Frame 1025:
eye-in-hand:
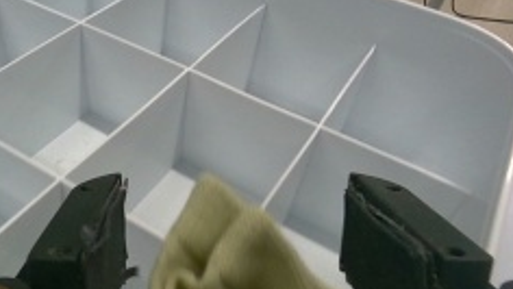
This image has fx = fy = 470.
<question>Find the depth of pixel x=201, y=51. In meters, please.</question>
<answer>0.290</answer>
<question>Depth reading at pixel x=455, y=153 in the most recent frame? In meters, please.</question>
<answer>0.240</answer>
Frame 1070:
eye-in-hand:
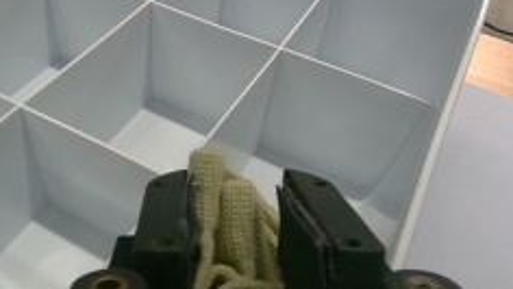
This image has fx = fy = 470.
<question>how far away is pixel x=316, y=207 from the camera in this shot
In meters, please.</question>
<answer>0.090</answer>
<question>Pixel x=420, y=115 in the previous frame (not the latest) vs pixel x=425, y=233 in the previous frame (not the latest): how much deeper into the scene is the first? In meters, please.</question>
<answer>0.170</answer>
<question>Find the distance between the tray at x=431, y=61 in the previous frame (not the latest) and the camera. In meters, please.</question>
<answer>0.235</answer>
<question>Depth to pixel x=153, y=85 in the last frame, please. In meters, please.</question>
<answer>0.232</answer>
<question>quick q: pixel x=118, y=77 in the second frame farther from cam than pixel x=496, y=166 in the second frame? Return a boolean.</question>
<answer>False</answer>
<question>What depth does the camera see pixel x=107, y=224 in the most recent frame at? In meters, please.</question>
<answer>0.176</answer>
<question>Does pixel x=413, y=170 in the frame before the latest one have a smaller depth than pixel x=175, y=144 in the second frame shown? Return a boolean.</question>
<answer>True</answer>
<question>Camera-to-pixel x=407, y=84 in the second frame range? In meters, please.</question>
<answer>0.250</answer>
